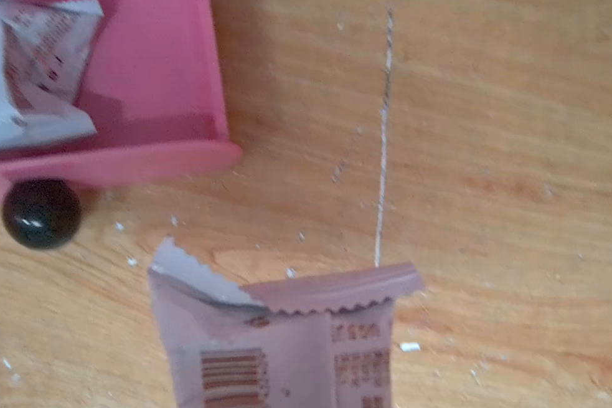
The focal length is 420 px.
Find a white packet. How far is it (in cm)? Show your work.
Pixel: (35, 38)
Edge pixels: (25, 147), (35, 3)
Span in pixels = √((35 - 25)² + (147 - 3)²) = 144 px
Actual span ≈ 6.3 cm
Depth = focal length × actual span / span in pixels = 420 × 6.3 / 144 = 18.4 cm
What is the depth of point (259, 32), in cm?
22.2
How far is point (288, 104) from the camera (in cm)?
22.1
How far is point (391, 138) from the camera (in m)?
0.225
